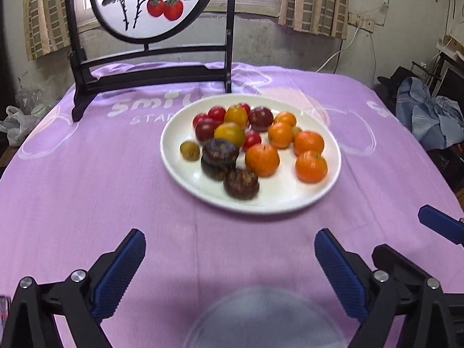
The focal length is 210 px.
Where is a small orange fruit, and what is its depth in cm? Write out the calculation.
Position in the image: (311, 165)
Opposite edges: (311, 150), (311, 183)
Size in pixels = 183 − 150 = 33 px
Real size ≈ 4.1 cm
Depth = focal length × real size / size in pixels = 210 × 4.1 / 33 = 26.1 cm
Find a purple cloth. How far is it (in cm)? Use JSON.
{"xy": [82, 183], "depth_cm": 25.7}
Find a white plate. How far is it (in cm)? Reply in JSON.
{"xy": [281, 192], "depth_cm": 25.7}
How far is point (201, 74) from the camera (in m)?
0.418
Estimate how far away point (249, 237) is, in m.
0.222
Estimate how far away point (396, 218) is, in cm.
23.5
